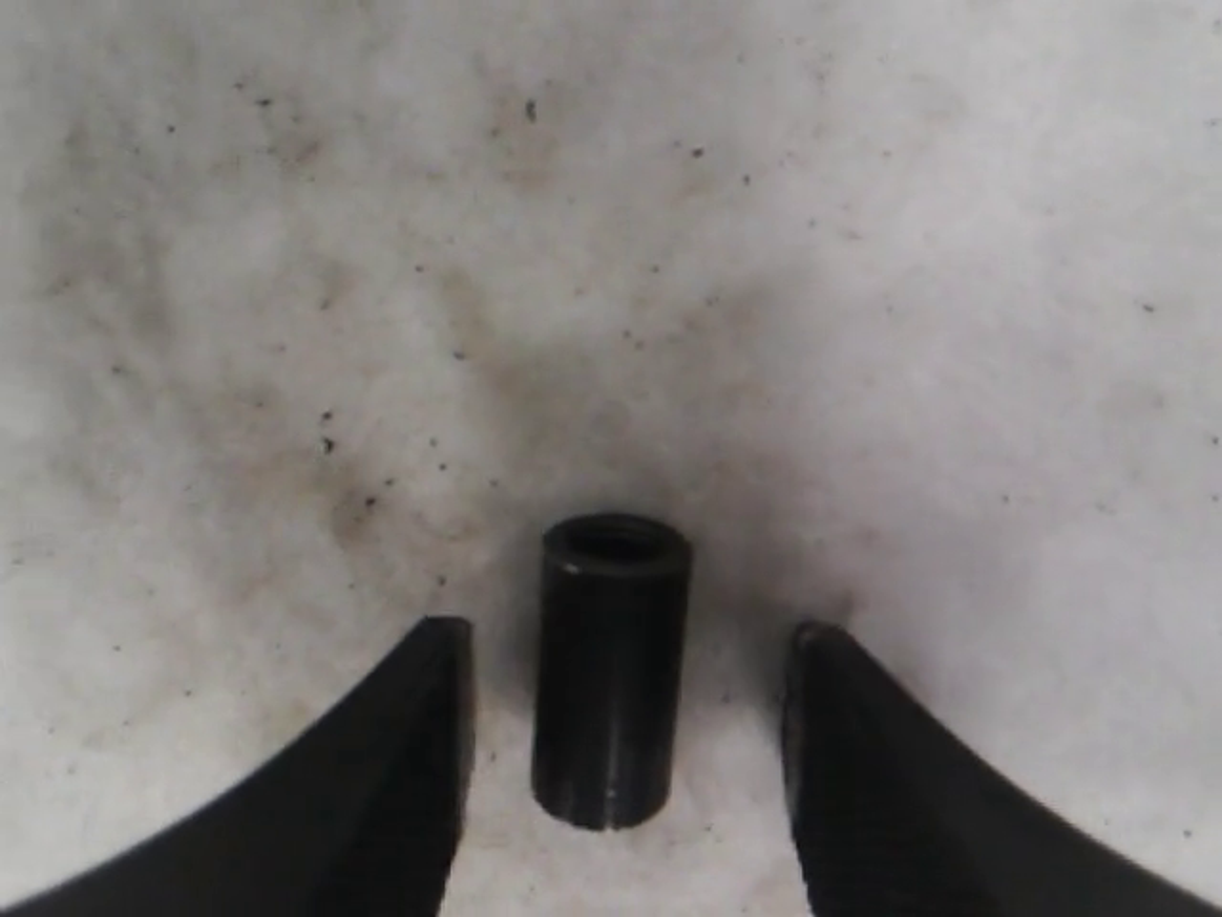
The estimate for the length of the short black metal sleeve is 3.9 centimeters.
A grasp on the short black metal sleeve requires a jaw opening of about 1.7 centimeters.
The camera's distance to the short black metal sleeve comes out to 11.1 centimeters.
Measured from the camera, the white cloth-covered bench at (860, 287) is 11.1 centimeters away.
